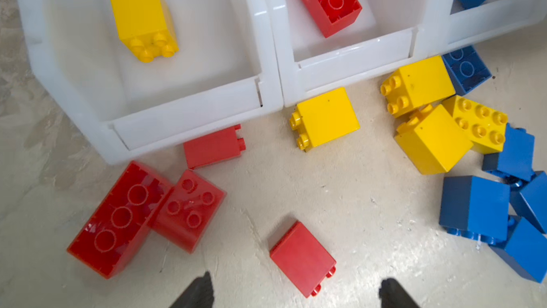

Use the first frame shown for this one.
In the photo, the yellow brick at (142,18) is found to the left of the gripper.
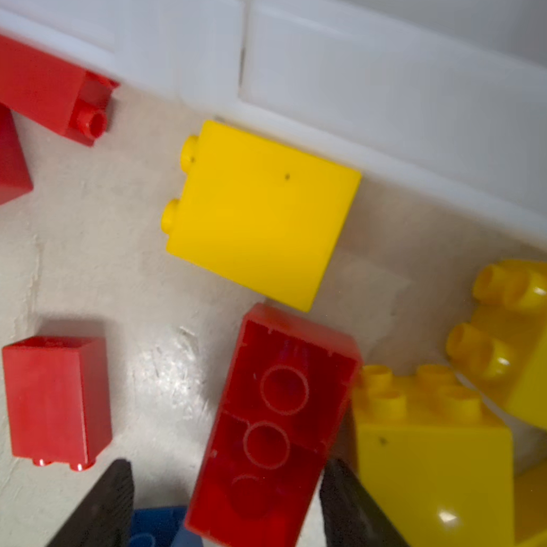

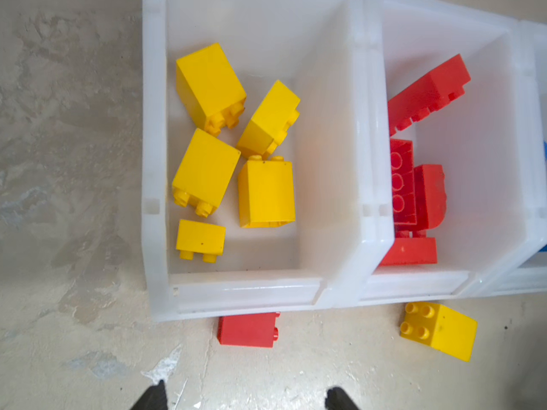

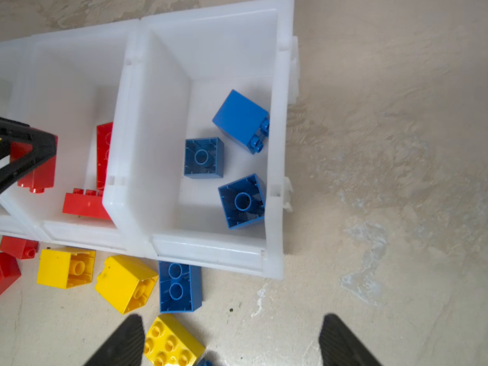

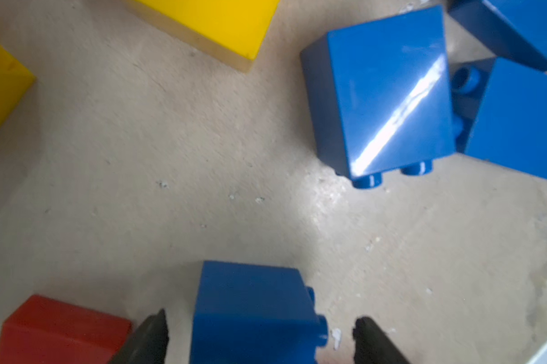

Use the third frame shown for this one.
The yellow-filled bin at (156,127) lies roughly 11.6 cm from the fingertips.
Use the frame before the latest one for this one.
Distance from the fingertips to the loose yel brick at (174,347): 15.9 cm.
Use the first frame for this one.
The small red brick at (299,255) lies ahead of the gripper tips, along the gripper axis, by 7.3 cm.
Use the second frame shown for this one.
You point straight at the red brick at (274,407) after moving 1.2 cm to the right and 1.6 cm up.
